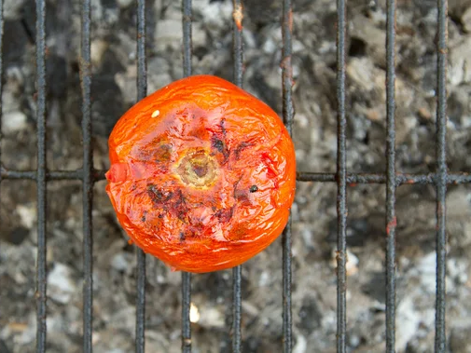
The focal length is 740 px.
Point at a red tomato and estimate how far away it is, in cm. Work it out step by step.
Pixel: (201, 174)
Edges: (170, 85), (233, 265)
Apparent size = √((233 - 170)² + (265 - 85)²) = 191 px
Real size ≈ 6.7 cm
Distance = focal length · real size / apparent size = 740 · 6.7 / 191 = 26.0 cm
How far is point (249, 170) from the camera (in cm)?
25.6
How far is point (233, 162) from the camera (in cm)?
25.6
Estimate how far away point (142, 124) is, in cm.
26.3
